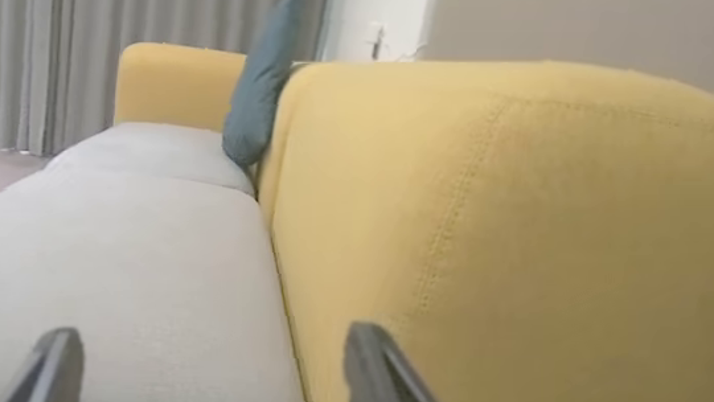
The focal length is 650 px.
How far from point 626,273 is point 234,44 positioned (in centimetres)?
337.3

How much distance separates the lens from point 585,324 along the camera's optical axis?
513mm

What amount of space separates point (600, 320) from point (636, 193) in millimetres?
93

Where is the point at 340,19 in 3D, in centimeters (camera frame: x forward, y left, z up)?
(329.7, 9.5, 85.4)

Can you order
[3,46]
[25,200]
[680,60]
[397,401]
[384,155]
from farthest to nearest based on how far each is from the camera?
1. [3,46]
2. [25,200]
3. [680,60]
4. [384,155]
5. [397,401]

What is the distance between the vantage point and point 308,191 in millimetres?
1043

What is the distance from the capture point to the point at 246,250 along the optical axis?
42.36 inches

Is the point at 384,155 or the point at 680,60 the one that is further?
the point at 680,60

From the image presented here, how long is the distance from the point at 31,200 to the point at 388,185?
2.501 ft

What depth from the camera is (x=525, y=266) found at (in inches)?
19.71

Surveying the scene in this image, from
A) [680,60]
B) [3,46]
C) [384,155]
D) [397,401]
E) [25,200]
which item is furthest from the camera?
[3,46]

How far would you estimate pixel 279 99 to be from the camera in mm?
1800

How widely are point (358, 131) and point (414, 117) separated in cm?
17.1

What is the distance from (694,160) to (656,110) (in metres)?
0.044

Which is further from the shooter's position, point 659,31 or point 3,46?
point 3,46

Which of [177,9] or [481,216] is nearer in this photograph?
[481,216]

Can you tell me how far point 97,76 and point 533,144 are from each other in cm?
344.6

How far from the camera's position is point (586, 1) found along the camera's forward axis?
1.041 m

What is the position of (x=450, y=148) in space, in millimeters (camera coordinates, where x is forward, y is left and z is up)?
(528, -67, 37)

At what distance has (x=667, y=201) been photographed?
51.1 centimetres

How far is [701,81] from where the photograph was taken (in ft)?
2.511

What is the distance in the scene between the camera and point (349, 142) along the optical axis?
81.8cm

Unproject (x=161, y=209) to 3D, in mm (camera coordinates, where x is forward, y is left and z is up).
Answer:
(1173, 356, -12)
